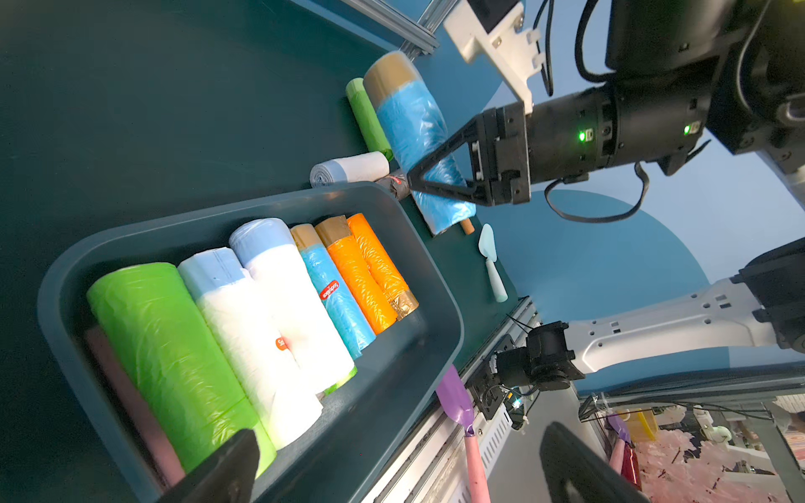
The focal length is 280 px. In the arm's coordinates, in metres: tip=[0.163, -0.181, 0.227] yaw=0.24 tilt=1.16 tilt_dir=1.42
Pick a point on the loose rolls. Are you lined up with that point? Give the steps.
Loose rolls: at (350, 168)
Spot straight below the gripper: (230, 446)
Offset right in the image ≈ 0.057 m
Offset up in the image ≈ 0.318 m
Image right, in the arm's axes = (cos(yaw), sin(yaw)) = (cos(0.24), sin(0.24)) = (0.971, 0.238)
Image up, in the arm's axes = (-sin(yaw), cos(yaw)) = (-0.238, 0.971)
Move = offset right × image right + offset up × image up = 0.057 × (0.971, 0.238) + 0.318 × (-0.238, 0.971) = (-0.020, 0.322) m
New position = tip + move = (0.163, -0.181) + (-0.020, 0.322) = (0.143, 0.141) m
Length of the move = √((-0.020)² + 0.322²) = 0.323 m
Lined up (within 0.02 m)? 0.323 ≥ 0.02, so no
